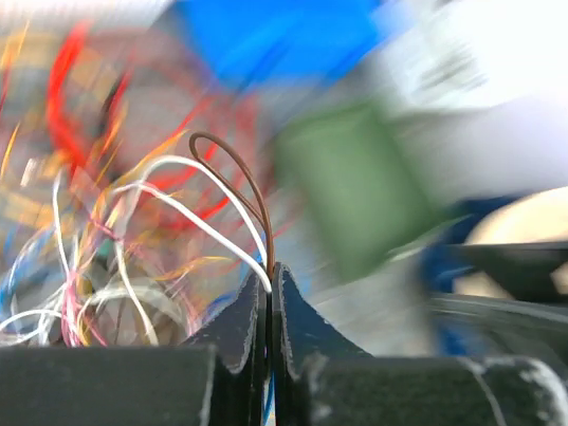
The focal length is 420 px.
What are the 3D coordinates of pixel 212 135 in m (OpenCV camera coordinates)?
(-0.078, -0.084, 0.450)

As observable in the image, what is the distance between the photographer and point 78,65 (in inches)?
16.06

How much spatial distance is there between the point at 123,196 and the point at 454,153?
537mm

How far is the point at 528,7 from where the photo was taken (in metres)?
0.650

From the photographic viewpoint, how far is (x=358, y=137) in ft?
1.905

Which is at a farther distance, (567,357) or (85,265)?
(85,265)

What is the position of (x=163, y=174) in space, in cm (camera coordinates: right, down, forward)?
(-12.2, -3.8, 41.7)

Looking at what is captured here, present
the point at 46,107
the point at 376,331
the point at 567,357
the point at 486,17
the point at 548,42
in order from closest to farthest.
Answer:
the point at 567,357 → the point at 46,107 → the point at 376,331 → the point at 548,42 → the point at 486,17

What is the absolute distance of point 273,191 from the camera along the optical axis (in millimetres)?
479

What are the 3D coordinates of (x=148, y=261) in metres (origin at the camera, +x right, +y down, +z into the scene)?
(-0.126, 0.045, 0.380)

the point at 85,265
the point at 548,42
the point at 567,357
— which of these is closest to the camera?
the point at 567,357

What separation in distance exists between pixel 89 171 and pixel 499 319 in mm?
350

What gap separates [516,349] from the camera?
9.71 inches

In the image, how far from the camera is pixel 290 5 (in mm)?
600

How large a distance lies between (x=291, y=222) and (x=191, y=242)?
0.123 meters

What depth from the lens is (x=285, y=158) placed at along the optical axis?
0.487 m

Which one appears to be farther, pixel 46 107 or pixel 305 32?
pixel 305 32

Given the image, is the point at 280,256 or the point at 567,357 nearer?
the point at 567,357

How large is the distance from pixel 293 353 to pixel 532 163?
73.7 cm

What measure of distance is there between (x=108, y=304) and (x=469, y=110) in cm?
67.0

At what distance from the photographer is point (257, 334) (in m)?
0.084

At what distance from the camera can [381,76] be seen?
2.021 feet

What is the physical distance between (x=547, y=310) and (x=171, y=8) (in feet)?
1.592
